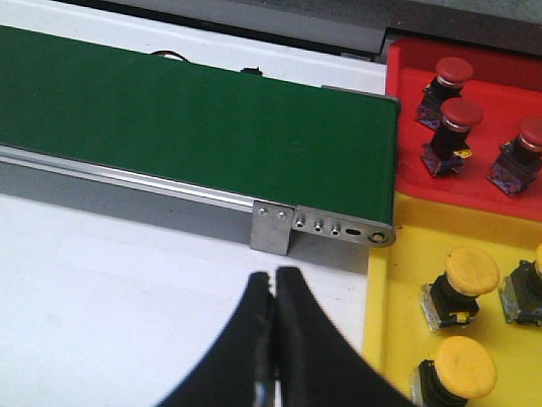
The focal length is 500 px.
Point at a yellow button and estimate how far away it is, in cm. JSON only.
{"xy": [465, 367], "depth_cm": 31.0}
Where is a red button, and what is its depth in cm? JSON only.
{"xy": [456, 70], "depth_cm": 50.4}
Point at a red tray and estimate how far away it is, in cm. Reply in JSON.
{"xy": [514, 87], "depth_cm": 61.4}
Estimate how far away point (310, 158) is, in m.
0.424
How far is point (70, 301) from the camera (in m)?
0.400
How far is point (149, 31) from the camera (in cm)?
64.0
